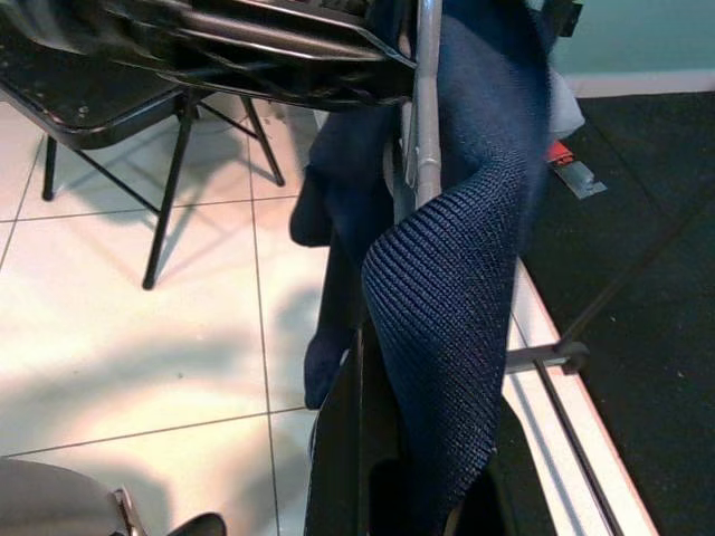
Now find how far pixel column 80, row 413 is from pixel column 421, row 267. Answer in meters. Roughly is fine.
0.92 meters

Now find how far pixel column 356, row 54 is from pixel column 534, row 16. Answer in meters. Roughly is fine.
0.04 meters

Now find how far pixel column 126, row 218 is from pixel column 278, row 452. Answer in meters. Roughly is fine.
0.63 meters

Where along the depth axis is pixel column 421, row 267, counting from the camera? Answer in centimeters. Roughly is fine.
6 centimeters

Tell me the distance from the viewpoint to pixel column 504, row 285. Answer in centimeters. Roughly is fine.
7 centimeters

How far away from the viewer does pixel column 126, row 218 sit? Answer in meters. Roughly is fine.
1.02 meters

